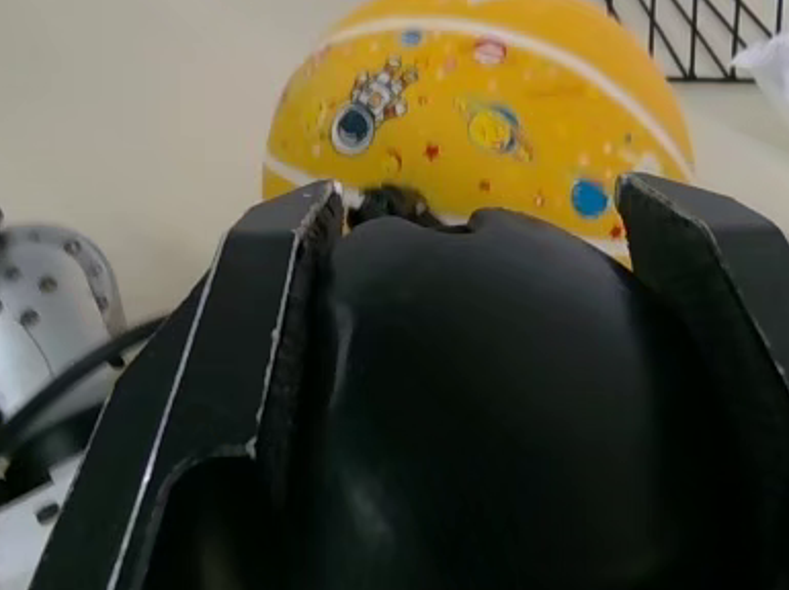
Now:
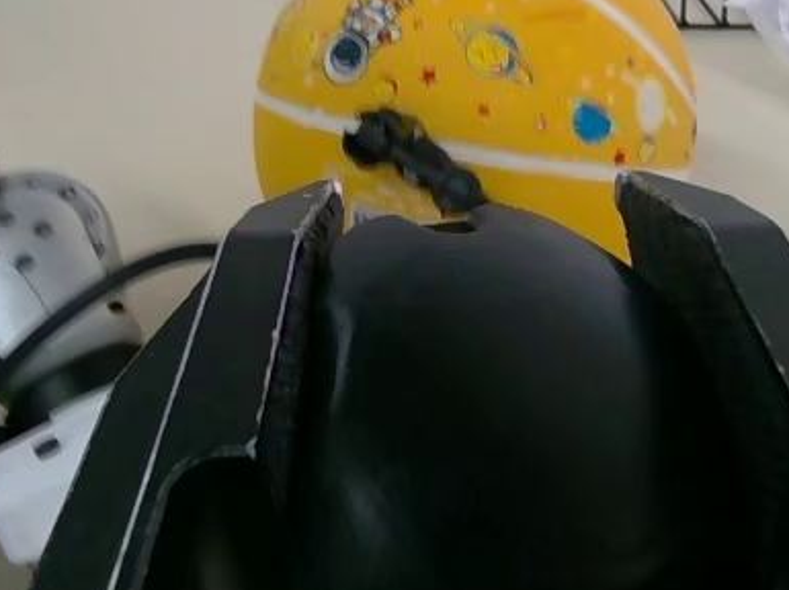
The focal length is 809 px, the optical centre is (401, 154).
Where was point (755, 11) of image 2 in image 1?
[761, 71]
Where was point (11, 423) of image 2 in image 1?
[11, 475]
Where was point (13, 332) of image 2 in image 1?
[17, 392]
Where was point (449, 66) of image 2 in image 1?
[452, 142]
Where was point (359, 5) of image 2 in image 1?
[367, 78]
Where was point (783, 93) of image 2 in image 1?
out of view
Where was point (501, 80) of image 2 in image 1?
[501, 157]
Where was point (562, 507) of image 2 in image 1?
on the gripper
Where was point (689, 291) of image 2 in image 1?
on the gripper
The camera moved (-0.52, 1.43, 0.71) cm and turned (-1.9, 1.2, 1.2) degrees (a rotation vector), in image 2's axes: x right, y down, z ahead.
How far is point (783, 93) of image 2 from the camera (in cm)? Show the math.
In image 1: out of view, so can't triangulate
Depth ~ 48.3 cm
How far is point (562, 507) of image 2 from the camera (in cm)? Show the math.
In image 1: it moves with the camera, so can't triangulate
Depth ~ 6.1 cm
